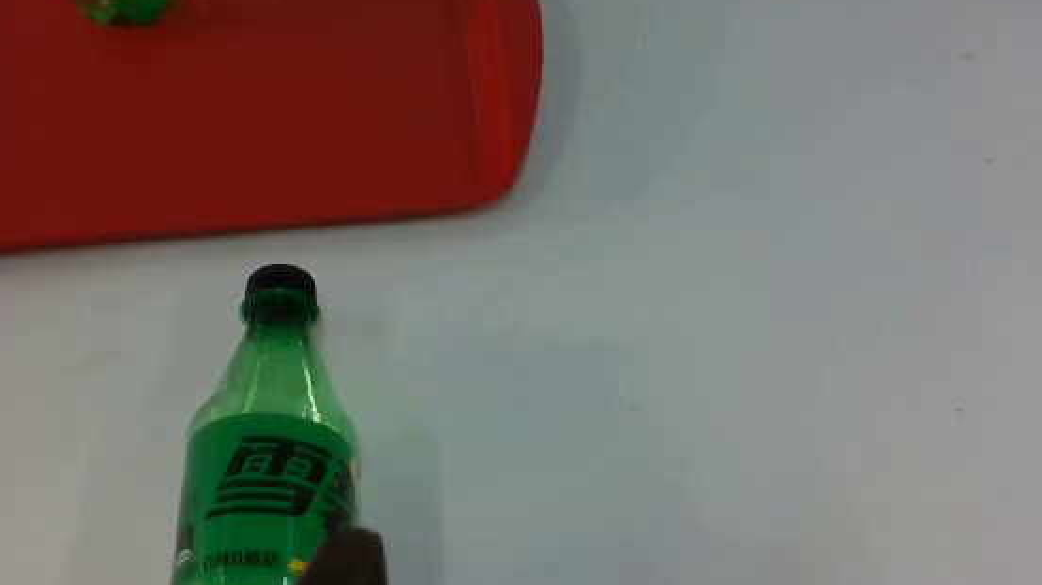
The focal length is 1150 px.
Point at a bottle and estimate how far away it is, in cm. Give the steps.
Location: (268, 485)
Edges: (184, 484), (353, 503)
Size in the image = sqrt((353 - 184)^2 + (503 - 484)^2) = 170 px
Real size ≈ 5.7 cm
Distance from the camera = focal length * real size / size in the image = 1150 * 5.7 / 170 = 38.6 cm
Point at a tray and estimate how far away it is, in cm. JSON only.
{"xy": [338, 72], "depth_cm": 59.4}
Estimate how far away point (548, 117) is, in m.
0.569
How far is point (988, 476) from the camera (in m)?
0.430
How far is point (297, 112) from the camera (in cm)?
57.5
